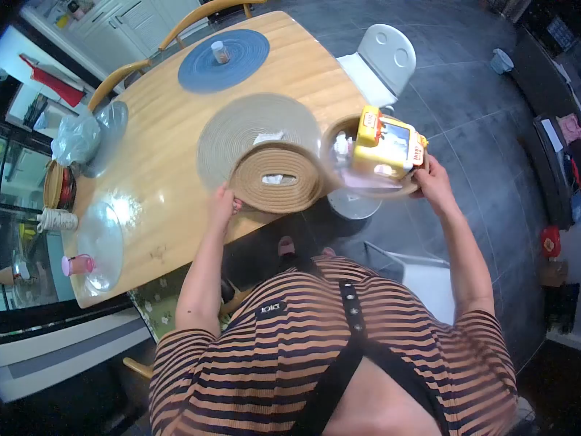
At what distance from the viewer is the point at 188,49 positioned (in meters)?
0.658

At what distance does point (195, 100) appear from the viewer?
609mm

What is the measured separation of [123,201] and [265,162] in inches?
20.46

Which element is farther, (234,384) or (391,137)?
(391,137)

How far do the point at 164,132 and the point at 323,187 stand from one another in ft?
1.760

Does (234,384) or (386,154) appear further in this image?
(386,154)

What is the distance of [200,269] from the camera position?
0.378 m

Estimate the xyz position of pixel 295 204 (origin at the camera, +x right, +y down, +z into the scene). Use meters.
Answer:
(0.012, -0.031, 0.521)

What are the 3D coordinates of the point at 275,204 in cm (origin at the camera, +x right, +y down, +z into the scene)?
(-3.4, -3.0, 51.3)

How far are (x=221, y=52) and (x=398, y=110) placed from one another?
1219 mm

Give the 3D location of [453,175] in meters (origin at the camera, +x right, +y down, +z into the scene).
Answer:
(1.085, -0.285, 1.188)

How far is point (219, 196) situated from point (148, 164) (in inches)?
14.12

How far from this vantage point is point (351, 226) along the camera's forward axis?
49.89 inches

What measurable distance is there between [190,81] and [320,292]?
76.6 cm

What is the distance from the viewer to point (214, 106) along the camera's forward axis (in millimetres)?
598

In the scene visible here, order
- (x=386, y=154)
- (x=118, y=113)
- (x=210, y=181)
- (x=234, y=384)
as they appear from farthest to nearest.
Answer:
(x=118, y=113), (x=210, y=181), (x=386, y=154), (x=234, y=384)

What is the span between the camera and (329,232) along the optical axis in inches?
49.08

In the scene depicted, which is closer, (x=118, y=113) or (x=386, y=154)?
(x=386, y=154)

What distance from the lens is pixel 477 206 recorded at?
1113 mm

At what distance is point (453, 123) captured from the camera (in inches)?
45.40

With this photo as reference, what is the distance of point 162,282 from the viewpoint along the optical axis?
84.7 centimetres

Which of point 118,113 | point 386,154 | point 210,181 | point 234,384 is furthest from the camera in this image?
point 118,113

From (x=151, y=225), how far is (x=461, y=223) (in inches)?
29.94
